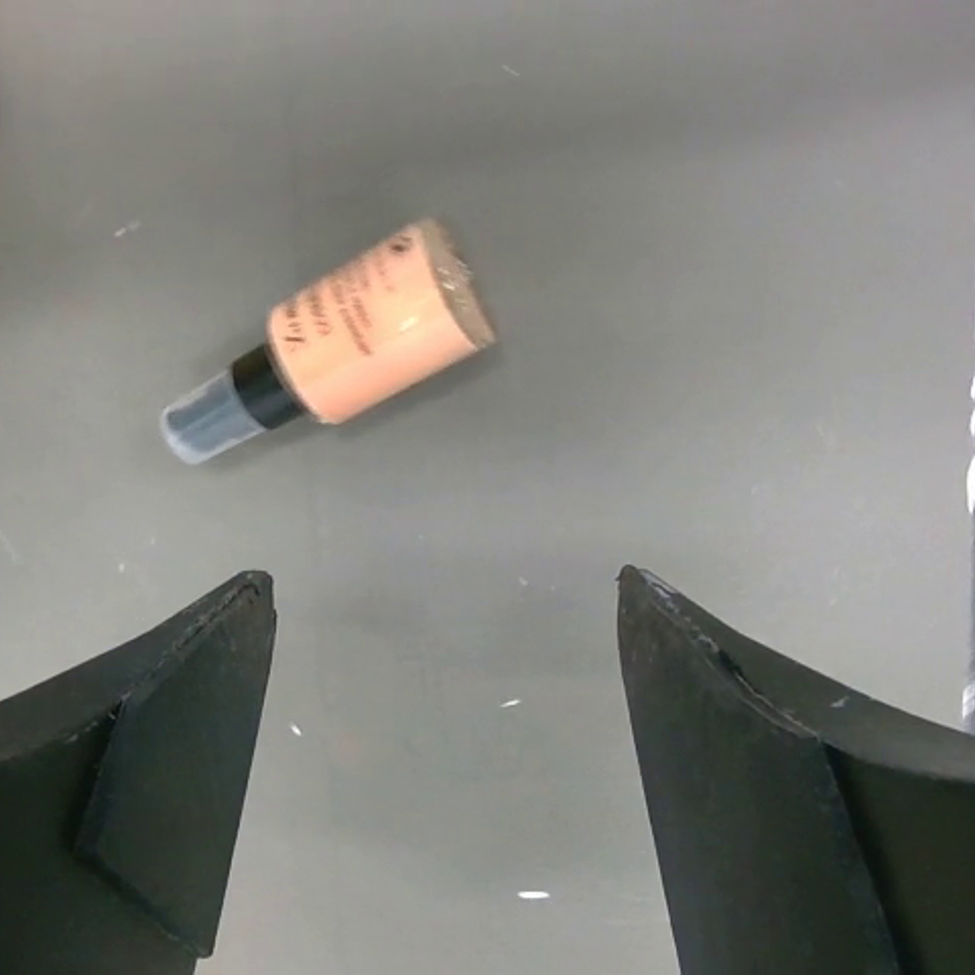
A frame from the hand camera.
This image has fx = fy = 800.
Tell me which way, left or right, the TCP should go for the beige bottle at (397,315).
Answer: left
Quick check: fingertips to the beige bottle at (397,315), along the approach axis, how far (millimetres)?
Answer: 79
